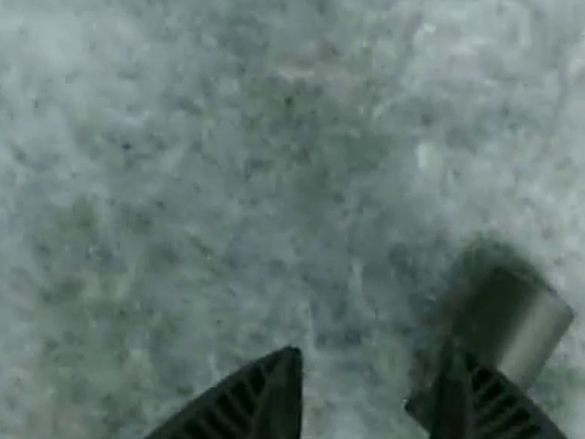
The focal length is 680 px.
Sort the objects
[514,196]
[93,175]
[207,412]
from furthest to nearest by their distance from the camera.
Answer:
[93,175] → [514,196] → [207,412]

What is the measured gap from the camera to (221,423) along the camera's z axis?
10.3 cm

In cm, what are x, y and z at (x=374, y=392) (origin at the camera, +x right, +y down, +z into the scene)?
(1.6, 3.4, 13.4)

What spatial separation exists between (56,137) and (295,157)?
5.4cm

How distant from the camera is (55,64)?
15.9 cm

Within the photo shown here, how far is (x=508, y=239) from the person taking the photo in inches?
5.19

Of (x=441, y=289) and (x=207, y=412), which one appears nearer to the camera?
(x=207, y=412)

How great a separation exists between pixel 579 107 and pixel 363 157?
0.04 metres

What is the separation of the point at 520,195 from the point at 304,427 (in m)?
0.06

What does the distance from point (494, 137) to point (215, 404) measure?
7.4 cm

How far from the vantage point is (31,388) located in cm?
15.1

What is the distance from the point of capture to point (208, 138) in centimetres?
14.8

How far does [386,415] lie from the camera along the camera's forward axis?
13.3 centimetres

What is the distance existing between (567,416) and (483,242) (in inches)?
1.45

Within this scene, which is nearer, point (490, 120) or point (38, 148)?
point (490, 120)

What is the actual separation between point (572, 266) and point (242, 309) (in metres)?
0.07

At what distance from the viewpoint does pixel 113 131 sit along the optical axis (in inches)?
6.06

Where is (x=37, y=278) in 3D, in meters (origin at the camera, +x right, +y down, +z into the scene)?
(-0.055, 0.013, 0.154)

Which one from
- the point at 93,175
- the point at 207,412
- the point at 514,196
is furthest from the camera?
the point at 93,175

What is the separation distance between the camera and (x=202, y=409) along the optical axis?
10.5cm

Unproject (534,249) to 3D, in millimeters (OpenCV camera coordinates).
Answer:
(47, 6, 131)

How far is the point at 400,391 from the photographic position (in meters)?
0.13

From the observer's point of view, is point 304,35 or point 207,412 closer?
point 207,412
